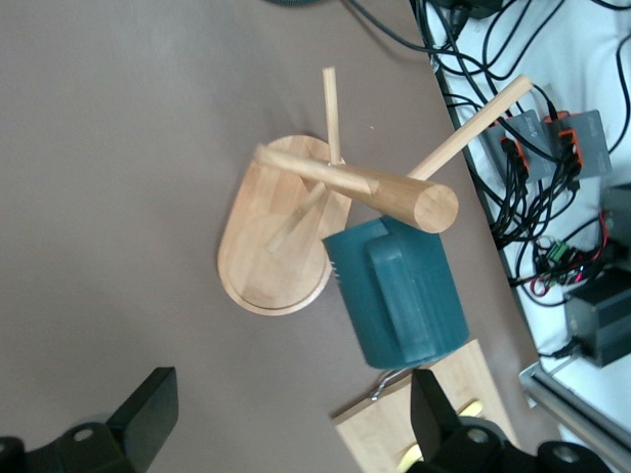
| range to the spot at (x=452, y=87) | 19.5 in |
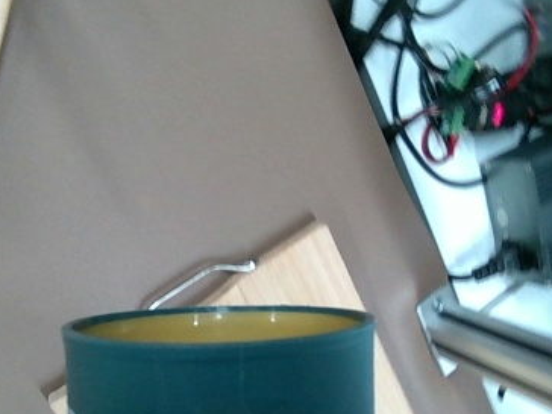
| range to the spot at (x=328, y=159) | 18.5 in |
